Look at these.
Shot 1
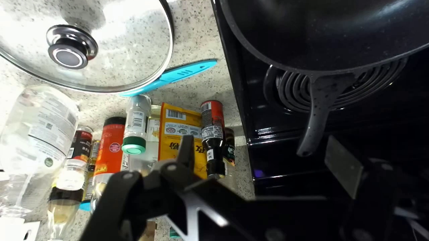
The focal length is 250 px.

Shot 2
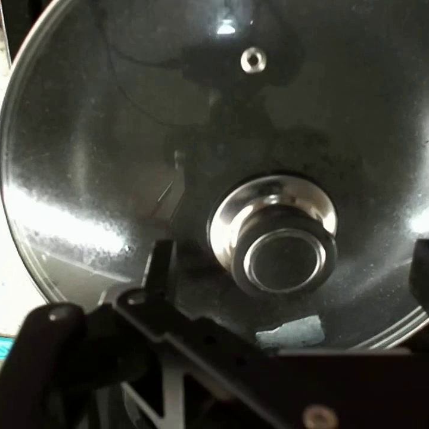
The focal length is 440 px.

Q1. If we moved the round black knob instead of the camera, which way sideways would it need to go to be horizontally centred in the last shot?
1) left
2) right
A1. 1) left

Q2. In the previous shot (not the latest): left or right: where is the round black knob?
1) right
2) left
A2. 2) left

